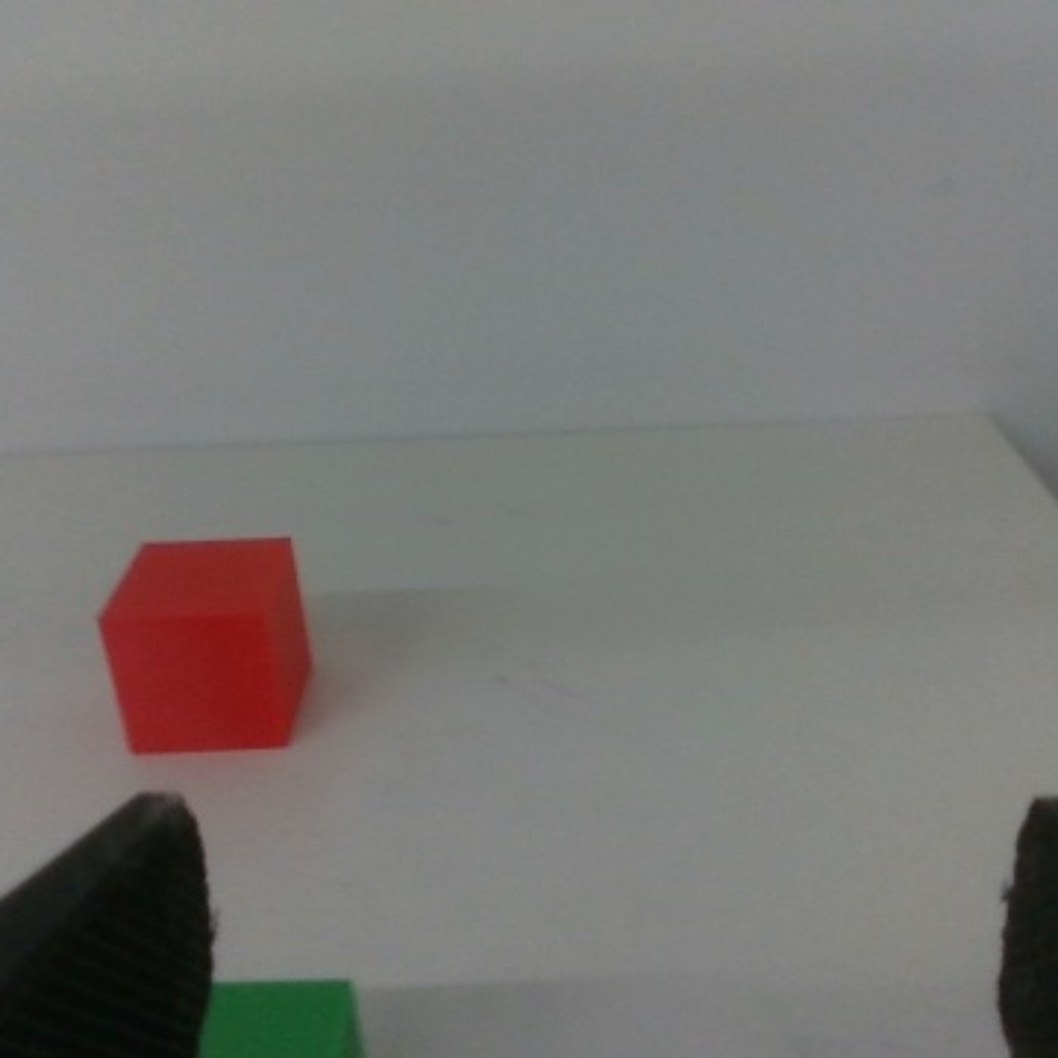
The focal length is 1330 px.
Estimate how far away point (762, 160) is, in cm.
59.0
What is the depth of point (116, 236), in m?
0.608
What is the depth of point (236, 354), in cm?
63.5
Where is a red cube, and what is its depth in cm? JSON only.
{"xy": [204, 639], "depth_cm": 41.1}
